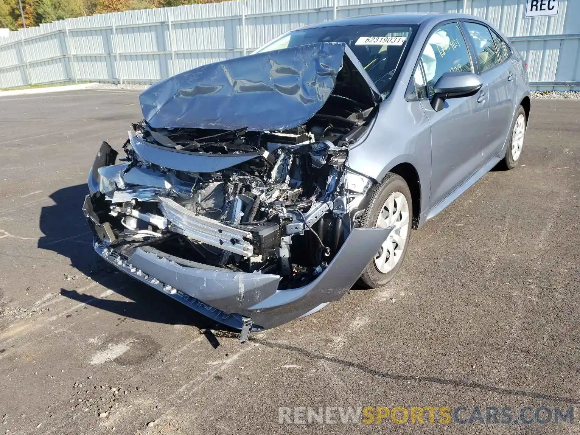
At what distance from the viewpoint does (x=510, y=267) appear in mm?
3894

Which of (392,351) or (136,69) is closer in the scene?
(392,351)

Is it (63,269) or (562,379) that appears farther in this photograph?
(63,269)

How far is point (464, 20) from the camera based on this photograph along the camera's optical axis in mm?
4756

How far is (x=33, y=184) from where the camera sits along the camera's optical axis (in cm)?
670

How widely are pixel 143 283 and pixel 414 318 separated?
2.13 meters

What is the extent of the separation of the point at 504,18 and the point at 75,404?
14171 millimetres

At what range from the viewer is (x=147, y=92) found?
4.27m

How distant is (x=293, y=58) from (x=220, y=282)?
5.76 ft

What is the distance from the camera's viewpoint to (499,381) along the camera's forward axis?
2.65 m

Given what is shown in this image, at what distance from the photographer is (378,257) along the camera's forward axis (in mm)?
3489

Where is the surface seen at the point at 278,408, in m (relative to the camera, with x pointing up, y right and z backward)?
(-1.00, -0.06, -2.54)

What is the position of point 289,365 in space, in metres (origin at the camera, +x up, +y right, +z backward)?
(-0.88, 0.00, -2.87)

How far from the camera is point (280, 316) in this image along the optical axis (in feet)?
9.40

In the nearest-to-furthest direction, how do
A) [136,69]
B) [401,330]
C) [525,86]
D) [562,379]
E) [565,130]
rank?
[562,379], [401,330], [525,86], [565,130], [136,69]

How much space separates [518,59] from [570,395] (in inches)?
178

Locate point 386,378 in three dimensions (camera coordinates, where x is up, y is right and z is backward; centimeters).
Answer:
(-90, 54, -272)

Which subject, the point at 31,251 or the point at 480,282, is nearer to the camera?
the point at 480,282

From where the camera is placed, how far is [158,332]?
3257mm

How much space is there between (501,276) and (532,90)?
1186cm

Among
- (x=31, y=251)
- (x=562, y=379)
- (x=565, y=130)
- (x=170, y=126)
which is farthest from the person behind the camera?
(x=565, y=130)

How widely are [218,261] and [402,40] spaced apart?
7.83 feet

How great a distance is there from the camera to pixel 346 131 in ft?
11.2
